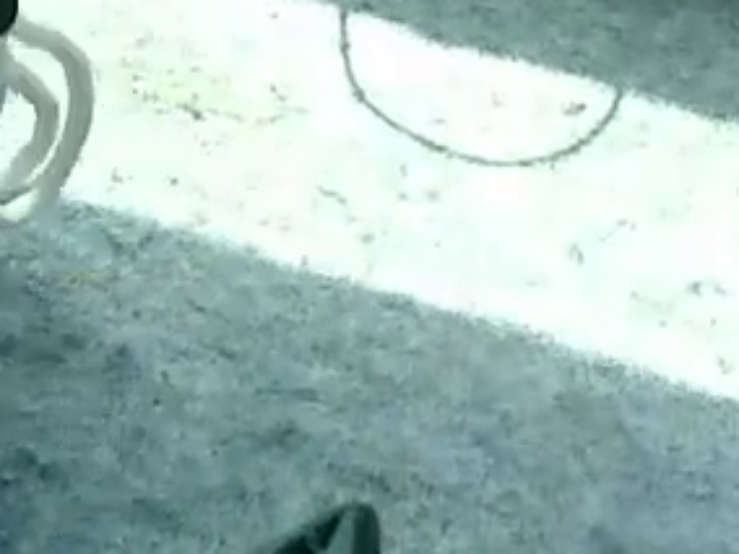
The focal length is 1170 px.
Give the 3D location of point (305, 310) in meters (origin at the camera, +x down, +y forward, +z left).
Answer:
(0.009, 0.311, 0.017)

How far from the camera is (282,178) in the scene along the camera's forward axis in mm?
337

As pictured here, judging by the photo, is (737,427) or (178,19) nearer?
(737,427)

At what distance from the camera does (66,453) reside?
0.279m

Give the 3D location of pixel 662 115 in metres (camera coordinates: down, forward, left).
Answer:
(-0.052, 0.374, -0.094)

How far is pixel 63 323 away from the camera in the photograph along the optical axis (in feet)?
0.983

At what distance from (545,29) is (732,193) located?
0.275 feet

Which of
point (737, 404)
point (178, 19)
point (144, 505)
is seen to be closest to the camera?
point (144, 505)

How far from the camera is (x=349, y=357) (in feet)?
0.999

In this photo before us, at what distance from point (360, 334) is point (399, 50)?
0.108 metres

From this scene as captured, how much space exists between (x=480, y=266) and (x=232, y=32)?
0.109m

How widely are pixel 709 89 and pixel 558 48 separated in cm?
5.3

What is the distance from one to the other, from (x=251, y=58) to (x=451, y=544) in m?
0.164

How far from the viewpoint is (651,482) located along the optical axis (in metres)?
0.296

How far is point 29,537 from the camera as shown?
0.267 metres

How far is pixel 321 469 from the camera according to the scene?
0.285 meters

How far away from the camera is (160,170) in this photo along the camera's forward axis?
0.332 meters

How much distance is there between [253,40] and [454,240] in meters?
0.092

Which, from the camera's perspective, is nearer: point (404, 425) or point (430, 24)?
point (404, 425)

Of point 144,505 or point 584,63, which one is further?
point 584,63

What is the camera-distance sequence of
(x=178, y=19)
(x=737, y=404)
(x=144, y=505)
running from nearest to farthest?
1. (x=144, y=505)
2. (x=737, y=404)
3. (x=178, y=19)

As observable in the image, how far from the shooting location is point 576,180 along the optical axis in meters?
0.353

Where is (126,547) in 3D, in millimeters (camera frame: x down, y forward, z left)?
(61, 268, 54)
